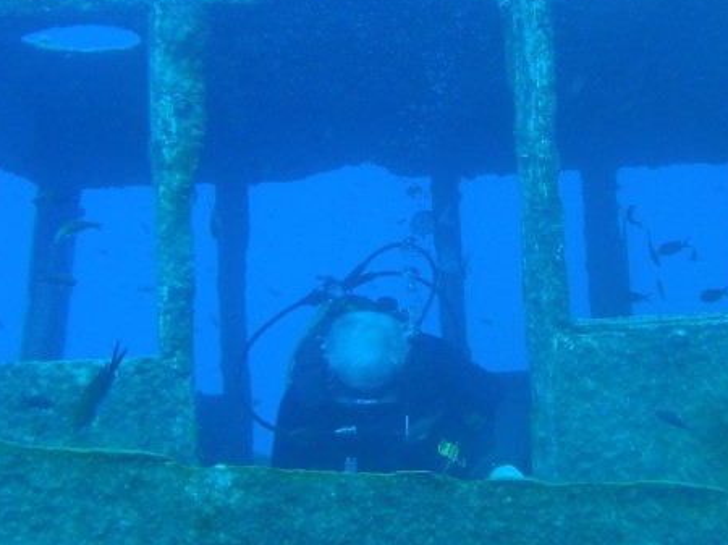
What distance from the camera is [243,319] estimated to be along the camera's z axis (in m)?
8.33

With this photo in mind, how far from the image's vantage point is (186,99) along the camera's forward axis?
13.7 ft

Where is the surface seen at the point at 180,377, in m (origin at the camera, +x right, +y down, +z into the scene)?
(-0.73, 0.42, 3.93)

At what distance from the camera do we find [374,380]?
4469 millimetres

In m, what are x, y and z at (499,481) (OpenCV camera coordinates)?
(0.33, 0.50, 2.23)

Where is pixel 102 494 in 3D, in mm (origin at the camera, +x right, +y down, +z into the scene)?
(-606, 519, 2305)

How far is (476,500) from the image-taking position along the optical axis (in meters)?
2.23

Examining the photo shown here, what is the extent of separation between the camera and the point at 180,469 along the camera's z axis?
2.31 m

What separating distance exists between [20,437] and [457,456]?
1975mm

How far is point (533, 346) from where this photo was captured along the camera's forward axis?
384cm

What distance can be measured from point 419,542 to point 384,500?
133mm

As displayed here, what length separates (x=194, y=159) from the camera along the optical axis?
4.16m

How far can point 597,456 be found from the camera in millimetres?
3546

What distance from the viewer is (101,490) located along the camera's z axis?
7.57 ft

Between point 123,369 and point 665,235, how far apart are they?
254 feet

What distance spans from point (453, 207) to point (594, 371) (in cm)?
473
